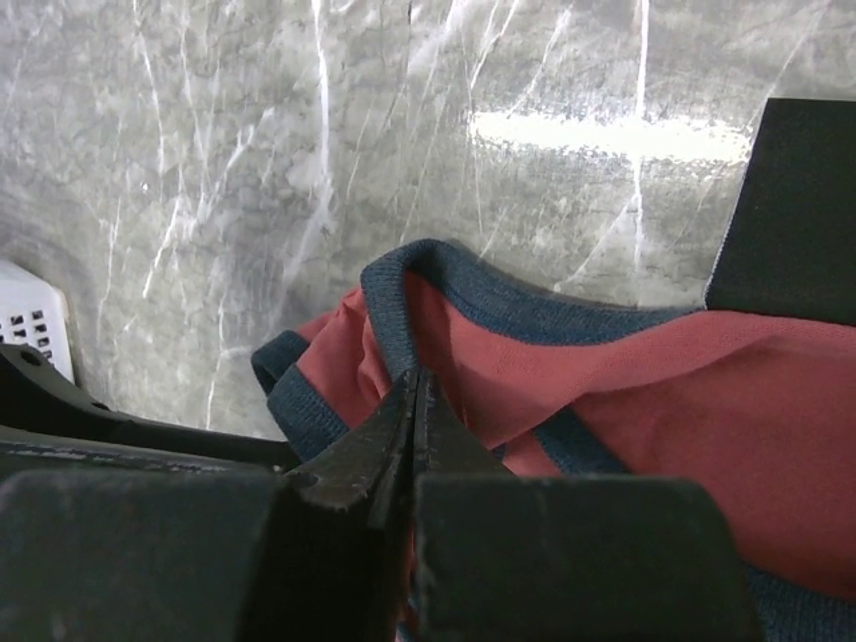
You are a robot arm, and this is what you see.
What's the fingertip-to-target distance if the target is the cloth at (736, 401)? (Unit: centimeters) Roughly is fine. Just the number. 8
